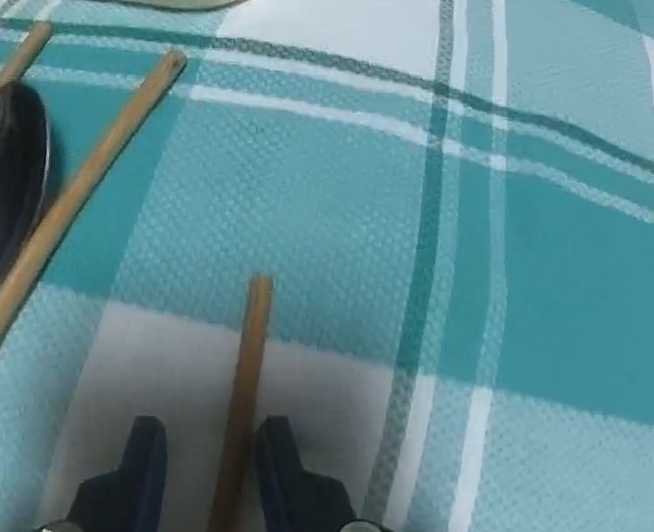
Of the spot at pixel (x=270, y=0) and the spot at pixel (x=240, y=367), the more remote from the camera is the spot at pixel (x=270, y=0).
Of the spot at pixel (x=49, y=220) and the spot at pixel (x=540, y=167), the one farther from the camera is the spot at pixel (x=540, y=167).
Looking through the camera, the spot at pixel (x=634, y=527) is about 12.3 centimetres away.
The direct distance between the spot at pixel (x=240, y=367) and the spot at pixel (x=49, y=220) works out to 6.4 centimetres.
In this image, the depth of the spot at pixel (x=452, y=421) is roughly 12.9 centimetres.
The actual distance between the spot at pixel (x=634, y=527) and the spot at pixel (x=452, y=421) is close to 6.9 centimetres.
